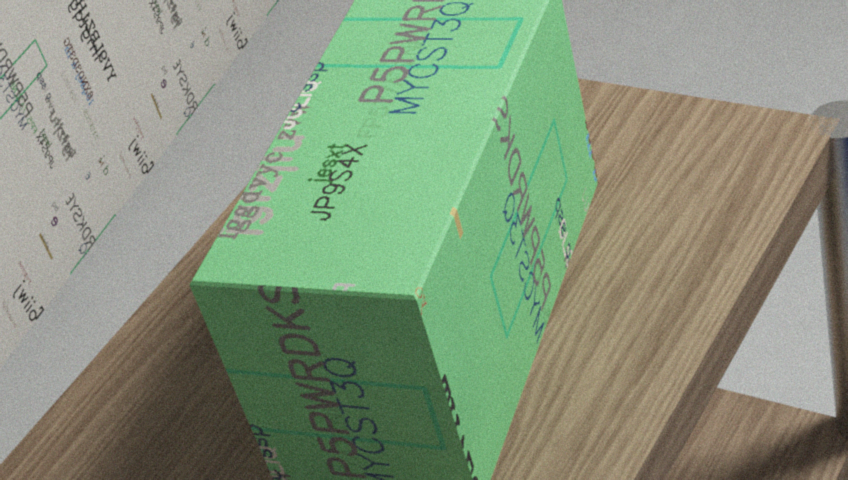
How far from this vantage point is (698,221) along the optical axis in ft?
1.594

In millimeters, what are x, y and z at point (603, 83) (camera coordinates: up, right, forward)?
(52, 60, 547)

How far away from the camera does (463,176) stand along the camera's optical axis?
40.4 cm

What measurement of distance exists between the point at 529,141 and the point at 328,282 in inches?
3.40

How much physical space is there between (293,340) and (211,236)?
0.461 feet

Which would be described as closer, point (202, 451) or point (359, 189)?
point (359, 189)

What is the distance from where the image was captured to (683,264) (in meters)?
0.474

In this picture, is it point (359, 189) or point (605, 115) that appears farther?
point (605, 115)

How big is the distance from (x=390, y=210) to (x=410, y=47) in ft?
0.225

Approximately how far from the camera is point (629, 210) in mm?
496

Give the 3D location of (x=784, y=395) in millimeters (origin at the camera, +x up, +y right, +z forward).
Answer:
(-113, 262, 1196)

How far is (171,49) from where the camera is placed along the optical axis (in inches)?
62.79

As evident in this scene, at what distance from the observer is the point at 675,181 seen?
1.646ft

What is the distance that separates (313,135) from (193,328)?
9.8 centimetres

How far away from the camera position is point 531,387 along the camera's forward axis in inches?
17.74

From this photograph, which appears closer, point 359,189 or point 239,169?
point 359,189

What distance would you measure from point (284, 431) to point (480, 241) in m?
0.072

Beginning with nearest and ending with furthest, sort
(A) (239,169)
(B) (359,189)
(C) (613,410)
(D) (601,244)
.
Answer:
1. (B) (359,189)
2. (C) (613,410)
3. (D) (601,244)
4. (A) (239,169)

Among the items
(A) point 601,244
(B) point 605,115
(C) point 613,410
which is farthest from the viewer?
(B) point 605,115

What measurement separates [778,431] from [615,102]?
5.84 inches

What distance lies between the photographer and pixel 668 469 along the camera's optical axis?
43.8cm

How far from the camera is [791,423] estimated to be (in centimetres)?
60.4

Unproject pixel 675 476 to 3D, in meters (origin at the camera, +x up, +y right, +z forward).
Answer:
(-0.086, 0.091, 0.598)
